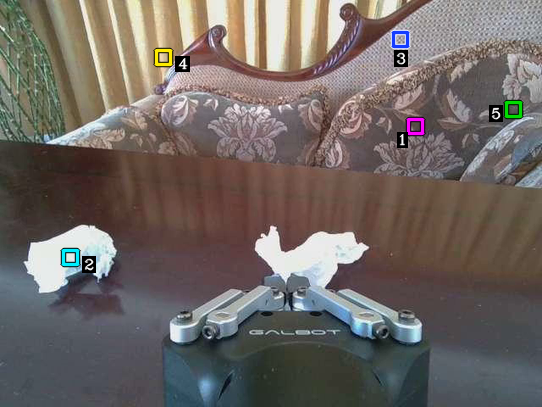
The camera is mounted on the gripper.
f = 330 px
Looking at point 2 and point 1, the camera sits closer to point 2.
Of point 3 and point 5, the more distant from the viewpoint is point 3.
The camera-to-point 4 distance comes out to 2.13 meters.
